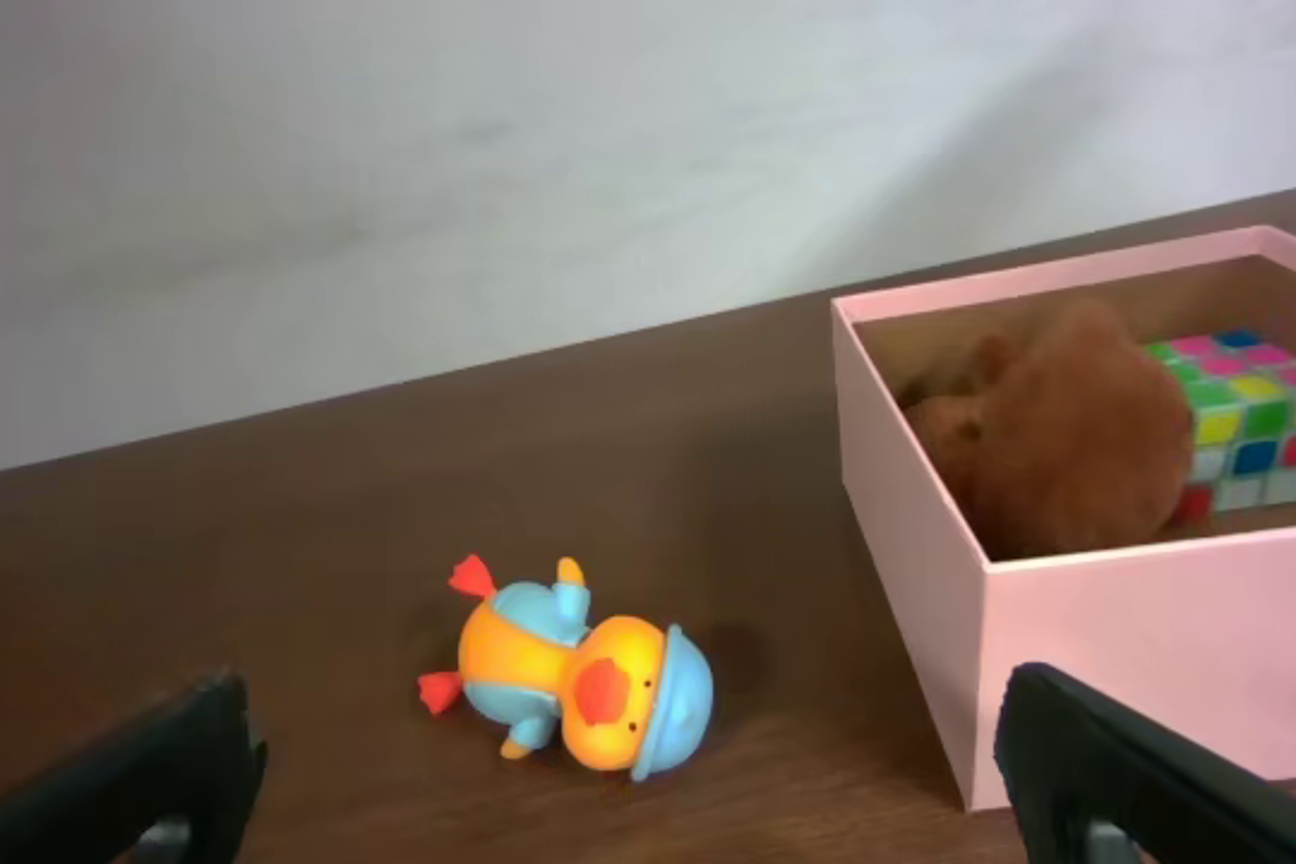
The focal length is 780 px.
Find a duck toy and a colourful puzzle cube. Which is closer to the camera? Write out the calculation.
Duck toy: at (610, 682), depth ≈ 26.0 cm
Colourful puzzle cube: at (1266, 397), depth ≈ 30.3 cm
Comparison: 26.0 < 30.3
Closer: duck toy
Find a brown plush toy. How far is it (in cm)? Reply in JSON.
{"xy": [1057, 447], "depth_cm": 28.4}
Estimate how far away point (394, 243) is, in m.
0.57
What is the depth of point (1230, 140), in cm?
59.4
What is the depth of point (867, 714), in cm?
28.1
